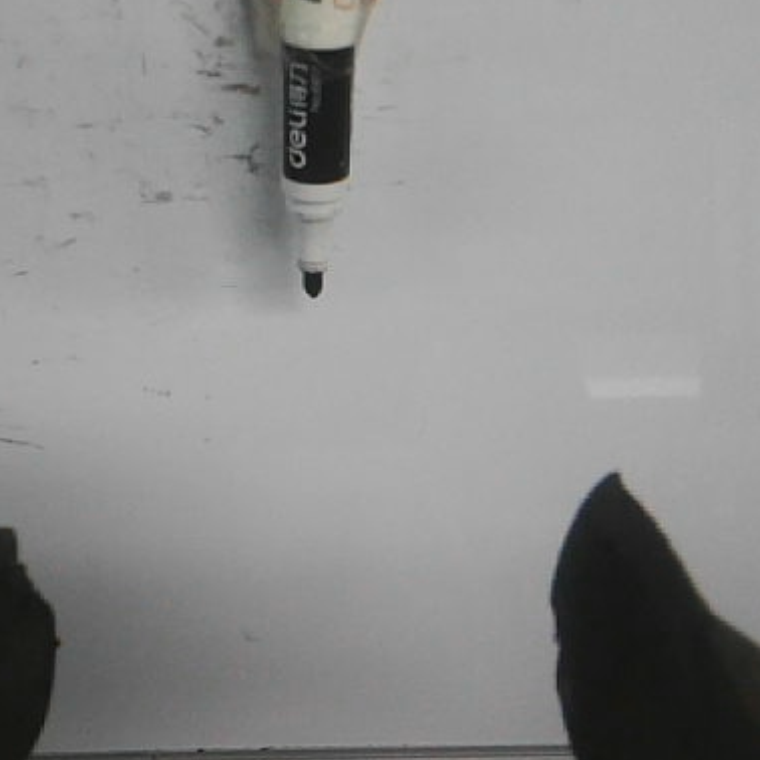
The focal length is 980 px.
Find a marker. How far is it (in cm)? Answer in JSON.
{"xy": [322, 11], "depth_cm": 18.8}
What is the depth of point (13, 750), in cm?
10.0
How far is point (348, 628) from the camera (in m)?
0.320
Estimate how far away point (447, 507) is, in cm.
29.1
